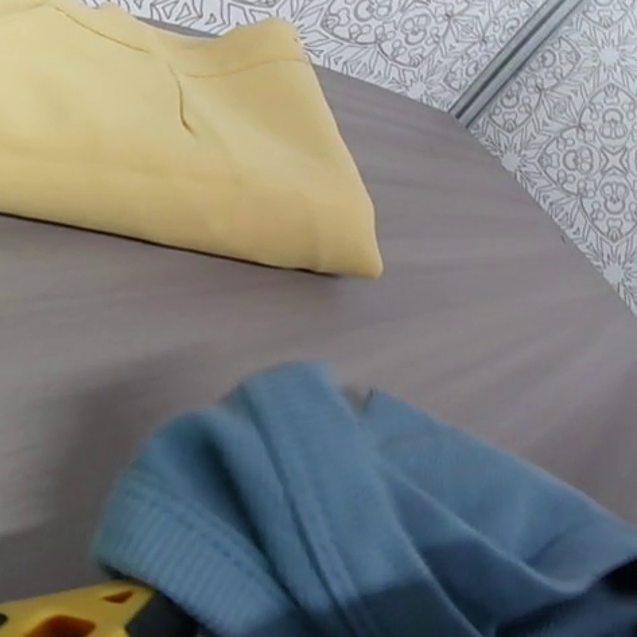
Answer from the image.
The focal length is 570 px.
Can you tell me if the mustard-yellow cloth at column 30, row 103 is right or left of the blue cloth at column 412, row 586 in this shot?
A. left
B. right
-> A
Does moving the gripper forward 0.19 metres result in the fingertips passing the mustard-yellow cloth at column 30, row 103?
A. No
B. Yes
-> B
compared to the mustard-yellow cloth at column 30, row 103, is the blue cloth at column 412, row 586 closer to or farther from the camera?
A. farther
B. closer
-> B
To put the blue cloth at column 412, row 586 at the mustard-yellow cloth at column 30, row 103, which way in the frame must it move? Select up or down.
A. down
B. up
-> B
